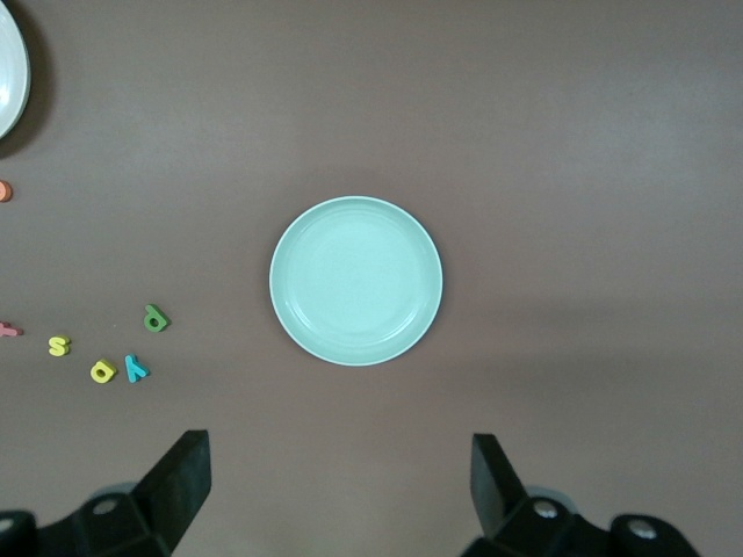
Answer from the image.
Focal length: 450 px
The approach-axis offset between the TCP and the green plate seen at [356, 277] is 373 mm.
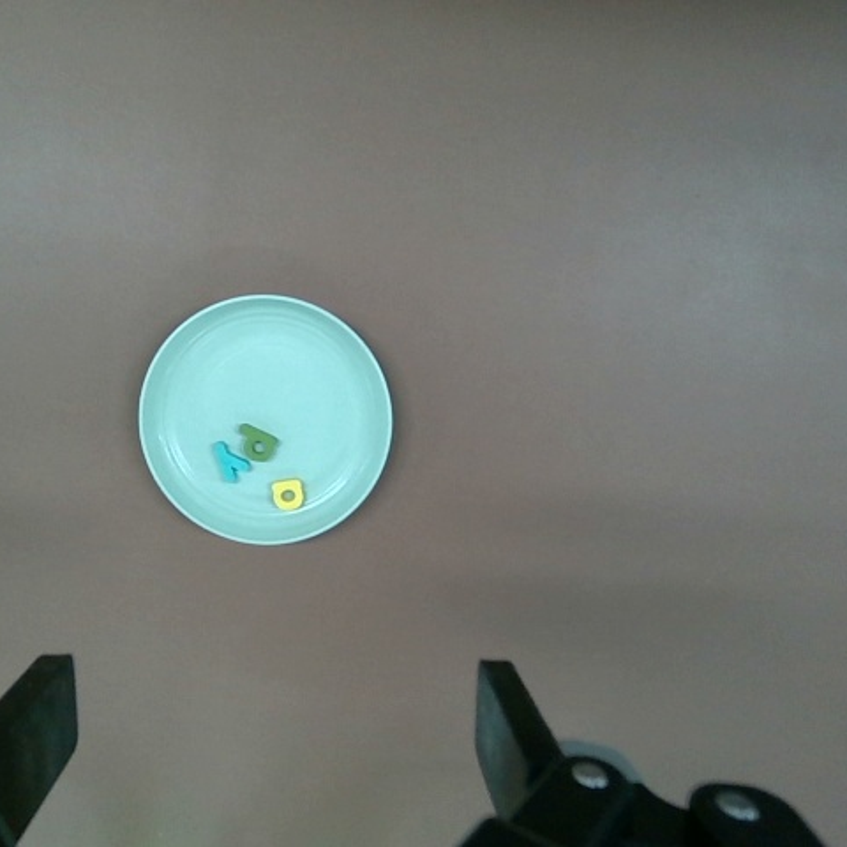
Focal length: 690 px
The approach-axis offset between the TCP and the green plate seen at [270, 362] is 389 mm.
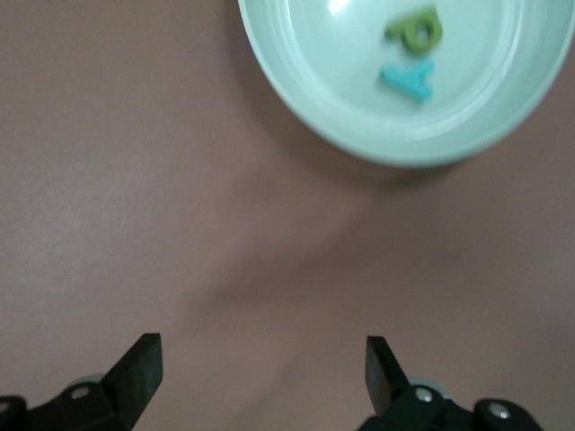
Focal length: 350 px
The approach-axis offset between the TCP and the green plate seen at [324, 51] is 58 mm.
